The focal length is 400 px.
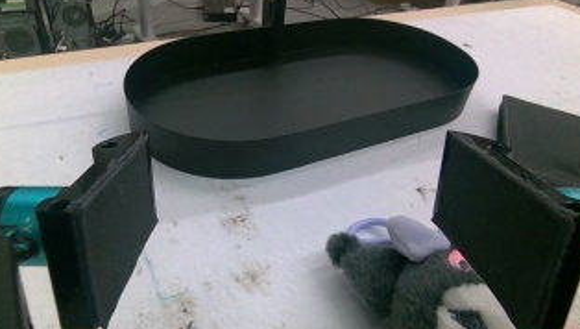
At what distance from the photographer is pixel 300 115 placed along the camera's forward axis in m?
0.316

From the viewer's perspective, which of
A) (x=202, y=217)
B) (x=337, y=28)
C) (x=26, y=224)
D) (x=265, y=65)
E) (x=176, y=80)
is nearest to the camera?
(x=26, y=224)

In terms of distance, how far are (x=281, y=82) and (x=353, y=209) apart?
0.507 feet

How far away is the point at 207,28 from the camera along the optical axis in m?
2.037

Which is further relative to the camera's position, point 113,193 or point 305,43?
point 305,43

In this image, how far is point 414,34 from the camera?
401mm

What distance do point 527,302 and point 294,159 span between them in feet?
0.617

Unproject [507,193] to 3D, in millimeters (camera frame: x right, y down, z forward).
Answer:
(44, 6, 85)

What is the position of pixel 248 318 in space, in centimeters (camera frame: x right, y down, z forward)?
(-1.9, 7.0, 18.4)

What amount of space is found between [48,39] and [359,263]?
153.2 cm

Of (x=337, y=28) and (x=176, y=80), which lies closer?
(x=176, y=80)

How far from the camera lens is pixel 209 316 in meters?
0.183

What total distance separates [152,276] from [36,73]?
9.70 inches

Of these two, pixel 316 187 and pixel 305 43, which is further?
pixel 305 43

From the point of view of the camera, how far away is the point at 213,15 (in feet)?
6.983

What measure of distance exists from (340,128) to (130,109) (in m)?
0.139

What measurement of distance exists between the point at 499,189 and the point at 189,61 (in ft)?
0.993

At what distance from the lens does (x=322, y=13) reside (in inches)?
93.55

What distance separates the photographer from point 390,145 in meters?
0.299

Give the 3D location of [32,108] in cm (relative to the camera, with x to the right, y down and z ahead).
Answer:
(-19.8, -4.3, 29.1)

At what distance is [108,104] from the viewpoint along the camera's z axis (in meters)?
0.304

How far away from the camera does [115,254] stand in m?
0.077

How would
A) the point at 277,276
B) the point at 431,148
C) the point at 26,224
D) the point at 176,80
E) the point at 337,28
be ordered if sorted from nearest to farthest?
the point at 26,224 < the point at 277,276 < the point at 431,148 < the point at 176,80 < the point at 337,28
